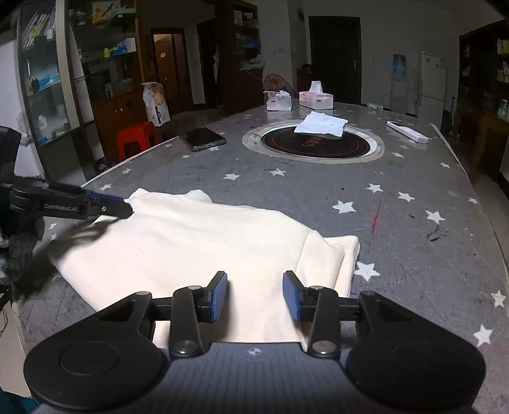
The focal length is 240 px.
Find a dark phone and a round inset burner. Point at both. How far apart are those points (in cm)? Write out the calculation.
Dark phone: at (202, 138), depth ≈ 50.7 cm
Round inset burner: at (283, 140), depth ≈ 49.2 cm
Offset in the image plane ≈ 18.2 cm
Depth offset = 50.7 − 49.2 = 1.5 cm
Straight-line distance = √(offset in the image plane² + depth offset²) = √(18.2² + 1.5²) = 18.3 cm
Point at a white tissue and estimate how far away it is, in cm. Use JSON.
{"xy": [317, 122], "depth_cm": 57.4}
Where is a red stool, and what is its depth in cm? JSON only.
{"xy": [138, 132], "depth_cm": 173.7}
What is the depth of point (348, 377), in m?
0.043
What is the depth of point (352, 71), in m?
3.682
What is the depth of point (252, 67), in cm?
353.5
